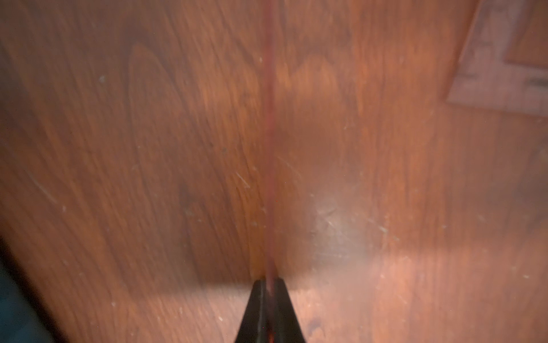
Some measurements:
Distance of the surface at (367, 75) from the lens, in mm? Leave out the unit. 75
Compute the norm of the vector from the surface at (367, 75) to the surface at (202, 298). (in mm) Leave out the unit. 127
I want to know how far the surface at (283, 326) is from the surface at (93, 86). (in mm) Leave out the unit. 110
